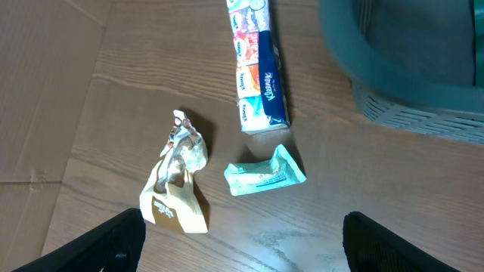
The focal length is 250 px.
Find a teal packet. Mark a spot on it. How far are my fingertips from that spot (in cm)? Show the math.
Where the fingertips would meet: at (241, 223), depth ≈ 9.5 cm
Teal packet: at (276, 173), depth ≈ 37.1 cm
Forward = object depth - fingertip depth = 37.1 - 9.5 = 27.6 cm
Right of the fingertips ≈ 5.0 cm
Down from the fingertips ≈ 2.2 cm
Straight-line distance = √(forward² + right² + down²) = √(27.6² + 5.0² + 2.2²) = 28.1 cm
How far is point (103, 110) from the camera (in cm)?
56.1
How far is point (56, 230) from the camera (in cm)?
55.8
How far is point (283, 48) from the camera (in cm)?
44.9
